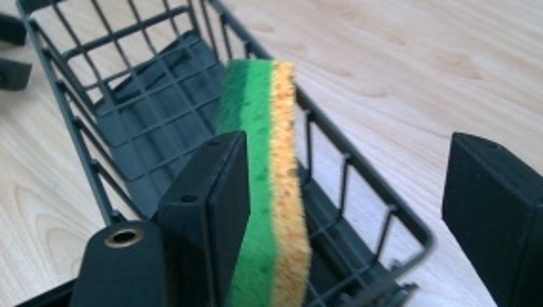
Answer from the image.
Input: I need to know which is nearer the camera, the sponge @ column 278, row 169 or the spot at pixel column 10, row 167.
Output: the sponge @ column 278, row 169
Input: how far between the sponge @ column 278, row 169 and the spot at pixel column 477, row 131
Output: about 19.7 cm
Input: What's the distance to the spot at pixel column 109, row 169 from the camera position?
Output: about 28.9 cm
Input: Say which is nearer to the lens: the spot at pixel column 422, row 46 or the spot at pixel column 312, row 182.
Output: the spot at pixel column 312, row 182
Input: Given the spot at pixel column 137, row 88 and the spot at pixel column 331, row 277, return the one closer to the camera.
Output: the spot at pixel column 331, row 277
Input: How far away from the viewer does the spot at pixel column 477, row 131 sit?
Output: about 27.5 cm
Input: In the actual world, the spot at pixel column 109, row 169 is how far from the spot at pixel column 137, row 88?
Output: about 6.0 cm
